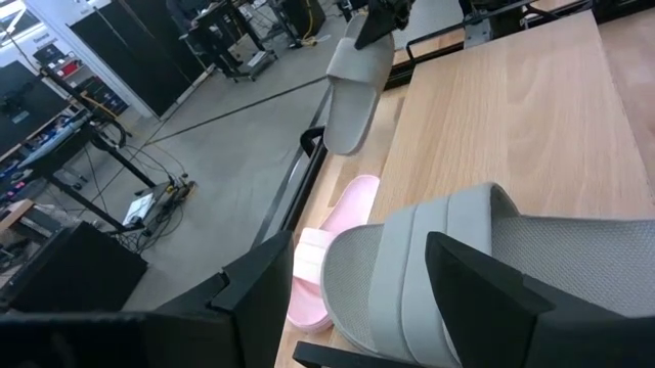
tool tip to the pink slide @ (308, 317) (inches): 13.6
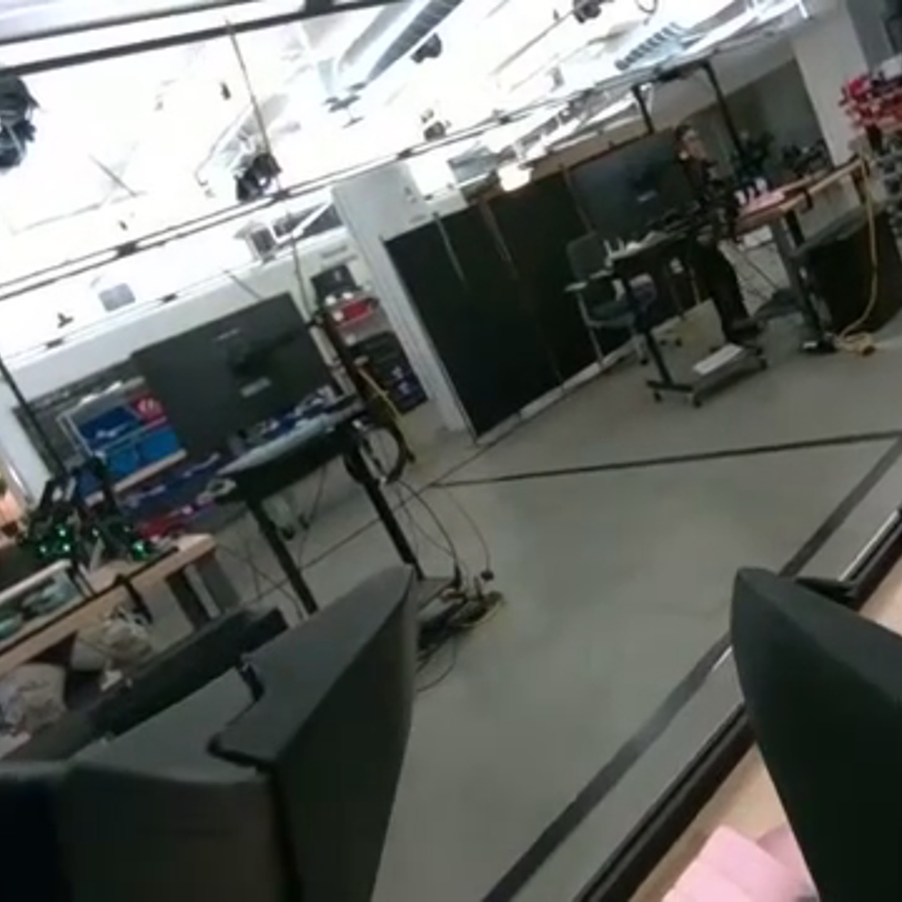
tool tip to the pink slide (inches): 16.8
